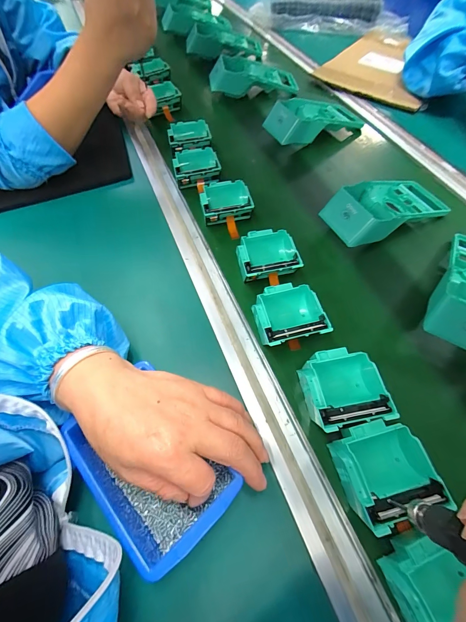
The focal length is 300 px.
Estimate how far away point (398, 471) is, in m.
0.25
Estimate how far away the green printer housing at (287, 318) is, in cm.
35.3
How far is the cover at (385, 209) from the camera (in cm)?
43.4
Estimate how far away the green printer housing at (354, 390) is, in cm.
31.0
